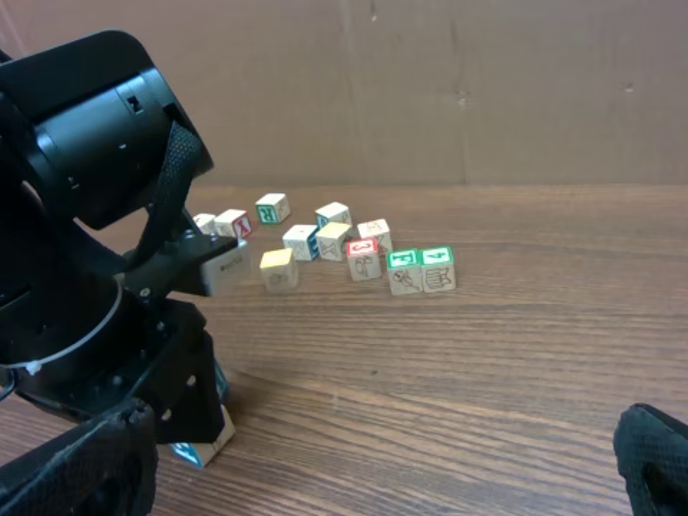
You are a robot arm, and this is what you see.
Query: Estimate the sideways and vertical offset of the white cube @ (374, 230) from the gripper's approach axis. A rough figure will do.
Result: The in-plane displacement from the gripper axis to the white cube @ (374, 230) amounts to 1 inch left and 4 inches down.
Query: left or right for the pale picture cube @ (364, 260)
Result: To bring the tool in line with the pale picture cube @ (364, 260), nudge it left.
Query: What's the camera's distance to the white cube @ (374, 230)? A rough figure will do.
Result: The white cube @ (374, 230) is at a depth of 19 inches.
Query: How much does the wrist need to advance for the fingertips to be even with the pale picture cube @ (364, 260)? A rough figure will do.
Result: The gripper's remaining advance to be level with the pale picture cube @ (364, 260) is 13 inches.
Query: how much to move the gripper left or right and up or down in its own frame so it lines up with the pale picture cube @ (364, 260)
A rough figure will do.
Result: Aligning the claw with the pale picture cube @ (364, 260) in the end effector's frame takes 1 inch left and 5 inches down.
